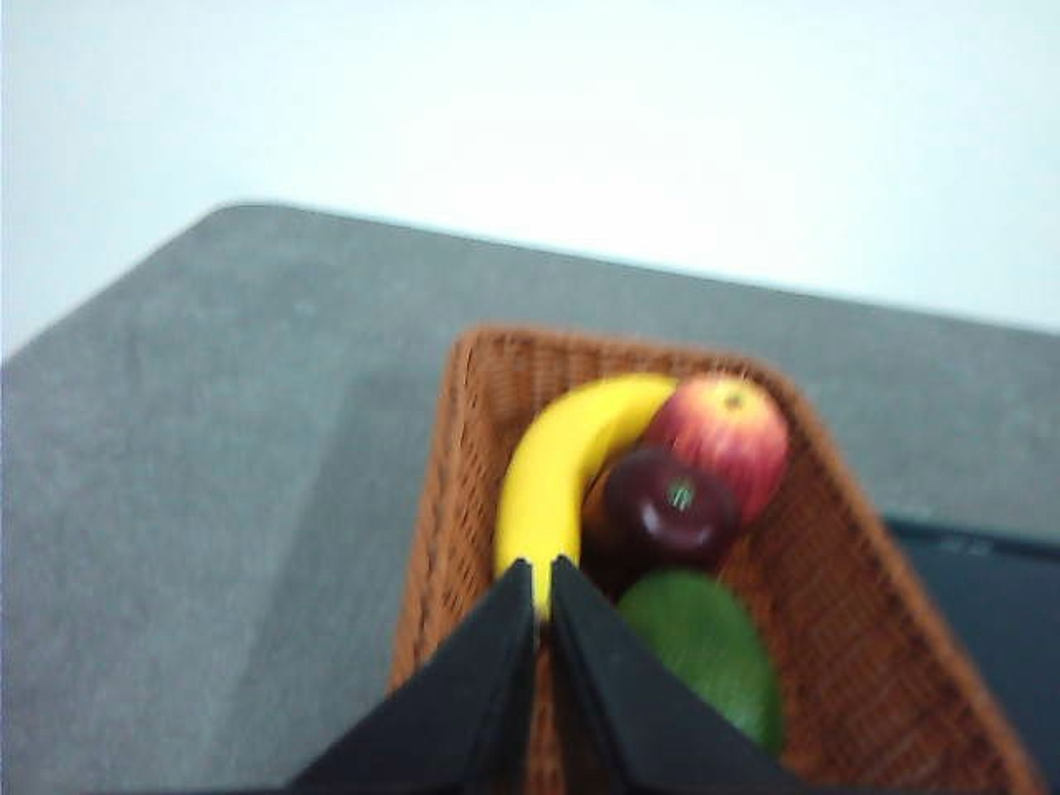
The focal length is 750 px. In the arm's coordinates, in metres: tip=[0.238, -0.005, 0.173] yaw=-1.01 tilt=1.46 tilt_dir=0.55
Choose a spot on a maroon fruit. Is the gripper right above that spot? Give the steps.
Maroon fruit: at (668, 507)
Where the gripper would land: below the image
Gap right in the image ≈ 0.062 m
Gap up in the image ≈ 0.153 m
Image right, in the arm's axes = (cos(yaw), sin(yaw)) = (cos(-1.01), sin(-1.01)) = (0.532, -0.847)
Image up, in the arm's axes = (-sin(yaw), cos(yaw)) = (0.847, 0.532)
Move = gap right × image right + gap up × image up = 0.062 × (0.532, -0.847) + 0.153 × (0.847, 0.532) = (0.163, 0.029) m
Goal = tip + move = (0.238, -0.005) + (0.163, 0.029) = (0.401, 0.024) m
Length of the move = √(0.163² + 0.029²) = 0.166 m
Lined up (within 0.02 m)? 0.166 ≥ 0.02, so no
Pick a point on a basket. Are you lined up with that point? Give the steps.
Basket: at (845, 562)
Where the gripper would land: below the image
Gap right in the image ≈ 0.143 m
Gap up in the image ≈ 0.158 m
Image right, in the arm's axes = (cos(yaw), sin(yaw)) = (cos(-1.01), sin(-1.01)) = (0.532, -0.847)
Image up, in the arm's axes = (-sin(yaw), cos(yaw)) = (0.847, 0.532)
Move = gap right × image right + gap up × image up = 0.143 × (0.532, -0.847) + 0.158 × (0.847, 0.532) = (0.210, -0.037) m
Goal = tip + move = (0.238, -0.005) + (0.210, -0.037) = (0.448, -0.042) m
Length of the move = √(0.210² + (-0.037)²) = 0.213 m
Lined up (within 0.02 m)? 0.213 ≥ 0.02, so no
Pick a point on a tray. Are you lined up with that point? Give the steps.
Tray: at (996, 621)
Where the gripper would land: below the image
Gap right in the image ≈ 0.247 m
Gap up in the image ≈ 0.188 m
Image right, in the arm's axes = (cos(yaw), sin(yaw)) = (cos(-1.01), sin(-1.01)) = (0.532, -0.847)
Image up, in the arm's axes = (-sin(yaw), cos(yaw)) = (0.847, 0.532)
Move = gap right × image right + gap up × image up = 0.247 × (0.532, -0.847) + 0.188 × (0.847, 0.532) = (0.291, -0.109) m
Goal = tip + move = (0.238, -0.005) + (0.291, -0.109) = (0.529, -0.114) m
Length of the move = √(0.291² + (-0.109)²) = 0.311 m
Lined up (within 0.02 m)? 0.311 ≥ 0.02, so no
